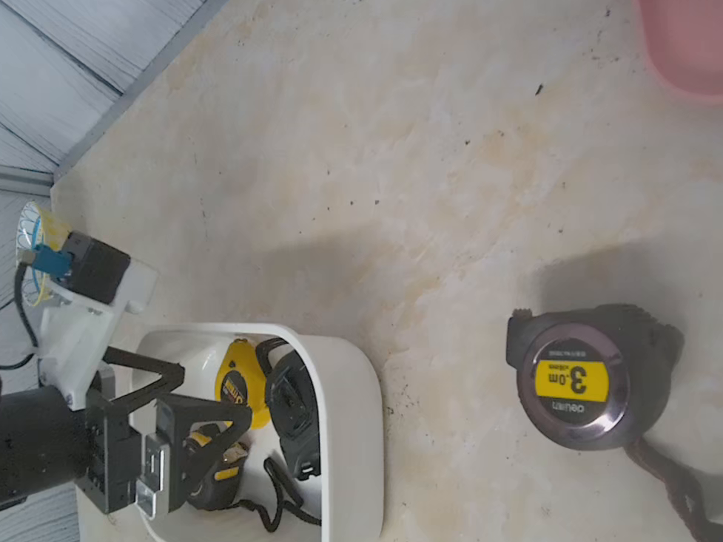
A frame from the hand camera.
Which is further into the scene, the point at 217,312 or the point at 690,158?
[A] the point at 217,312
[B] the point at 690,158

A

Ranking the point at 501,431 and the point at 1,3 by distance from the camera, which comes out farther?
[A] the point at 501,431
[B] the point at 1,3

B

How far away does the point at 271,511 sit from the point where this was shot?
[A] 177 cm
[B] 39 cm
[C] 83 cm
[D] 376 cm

B

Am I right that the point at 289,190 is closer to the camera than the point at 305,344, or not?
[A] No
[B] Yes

A

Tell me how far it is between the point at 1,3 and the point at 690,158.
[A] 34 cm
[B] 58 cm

B

